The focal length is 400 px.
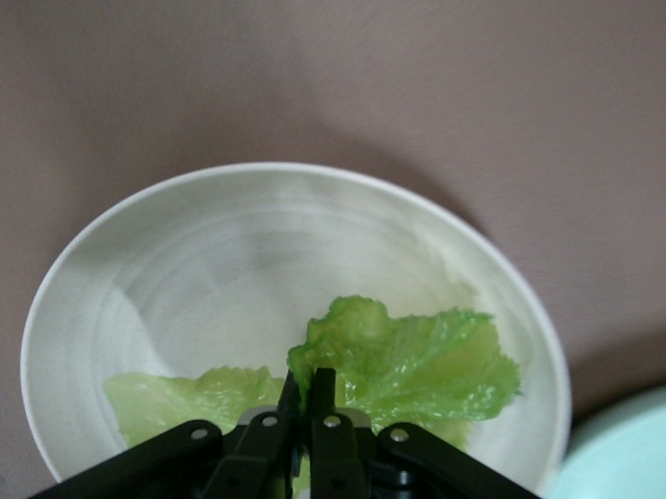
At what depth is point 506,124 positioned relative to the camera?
15.3cm

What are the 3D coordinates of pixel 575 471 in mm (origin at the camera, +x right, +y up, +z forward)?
(108, -98, 179)

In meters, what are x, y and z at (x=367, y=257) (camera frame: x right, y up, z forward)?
(0.013, -0.001, 0.165)

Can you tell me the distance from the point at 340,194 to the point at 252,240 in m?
0.04

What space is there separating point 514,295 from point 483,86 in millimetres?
78

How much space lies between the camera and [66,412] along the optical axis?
18.1cm

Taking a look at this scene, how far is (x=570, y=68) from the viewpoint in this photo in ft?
0.48

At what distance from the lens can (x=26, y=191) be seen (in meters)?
0.17

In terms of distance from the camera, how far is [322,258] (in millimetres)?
168

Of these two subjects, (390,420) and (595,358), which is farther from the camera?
(595,358)

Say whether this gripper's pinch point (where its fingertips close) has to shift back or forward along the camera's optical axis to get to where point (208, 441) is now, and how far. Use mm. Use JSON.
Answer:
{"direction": "back", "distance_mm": 57}

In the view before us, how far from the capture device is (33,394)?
0.554ft

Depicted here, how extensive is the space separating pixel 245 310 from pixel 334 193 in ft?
0.23

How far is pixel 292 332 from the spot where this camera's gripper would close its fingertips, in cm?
3.3

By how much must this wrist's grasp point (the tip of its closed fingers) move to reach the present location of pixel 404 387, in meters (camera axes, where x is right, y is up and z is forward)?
(0.037, 0.009, -0.004)

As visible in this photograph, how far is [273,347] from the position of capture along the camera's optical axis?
0.606ft

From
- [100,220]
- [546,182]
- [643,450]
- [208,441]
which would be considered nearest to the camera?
[208,441]

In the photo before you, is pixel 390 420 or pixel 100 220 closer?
pixel 100 220

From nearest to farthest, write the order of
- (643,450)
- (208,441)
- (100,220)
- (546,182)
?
1. (208,441)
2. (100,220)
3. (546,182)
4. (643,450)

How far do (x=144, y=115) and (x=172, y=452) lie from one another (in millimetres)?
125

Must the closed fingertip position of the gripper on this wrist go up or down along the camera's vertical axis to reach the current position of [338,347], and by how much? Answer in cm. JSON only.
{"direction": "up", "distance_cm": 2.4}

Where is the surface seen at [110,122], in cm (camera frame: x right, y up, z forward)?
(-9.1, 5.3, 16.1)

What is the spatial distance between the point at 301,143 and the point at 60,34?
99 millimetres

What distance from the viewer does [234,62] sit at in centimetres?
15.1

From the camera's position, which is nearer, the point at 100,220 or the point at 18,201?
the point at 100,220

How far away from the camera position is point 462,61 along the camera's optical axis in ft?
0.48
